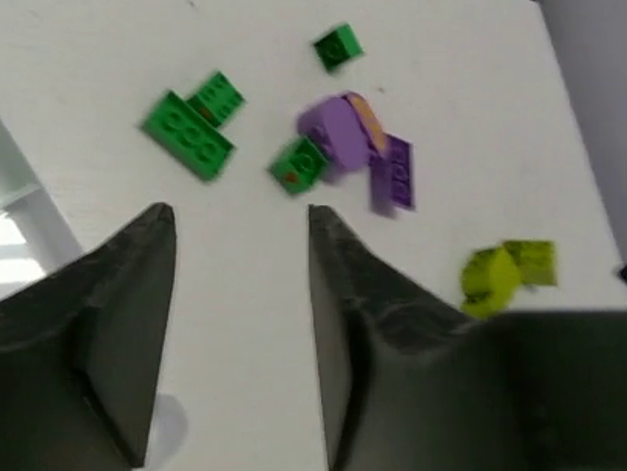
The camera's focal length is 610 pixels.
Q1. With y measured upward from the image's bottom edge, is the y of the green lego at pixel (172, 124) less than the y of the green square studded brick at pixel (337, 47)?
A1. Yes.

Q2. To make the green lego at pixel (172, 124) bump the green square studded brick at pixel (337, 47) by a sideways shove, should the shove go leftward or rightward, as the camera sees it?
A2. Rightward.

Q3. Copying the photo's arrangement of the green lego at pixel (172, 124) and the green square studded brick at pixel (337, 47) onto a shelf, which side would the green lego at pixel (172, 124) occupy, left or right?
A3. Left.

